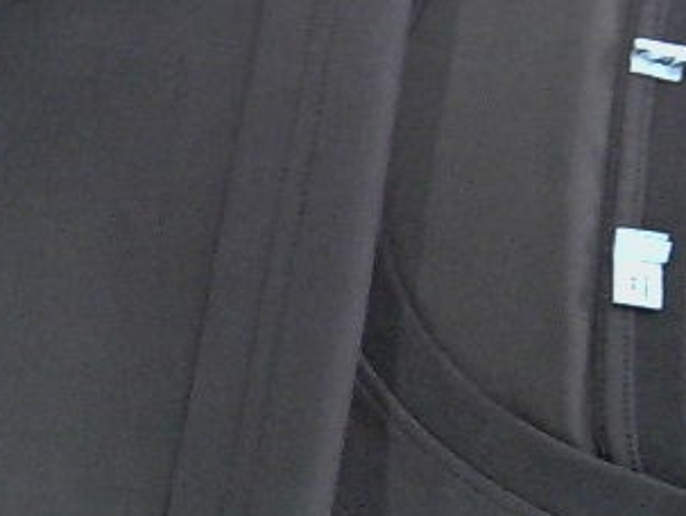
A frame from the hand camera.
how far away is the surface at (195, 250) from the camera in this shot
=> approx. 0.264m
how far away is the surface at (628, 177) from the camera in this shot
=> approx. 0.260m
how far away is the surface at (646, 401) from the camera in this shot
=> approx. 0.252m
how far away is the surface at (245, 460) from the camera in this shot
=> approx. 0.252m
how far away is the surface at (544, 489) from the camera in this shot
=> approx. 0.249m
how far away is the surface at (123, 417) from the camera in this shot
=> approx. 0.258m
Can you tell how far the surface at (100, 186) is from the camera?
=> approx. 0.267m
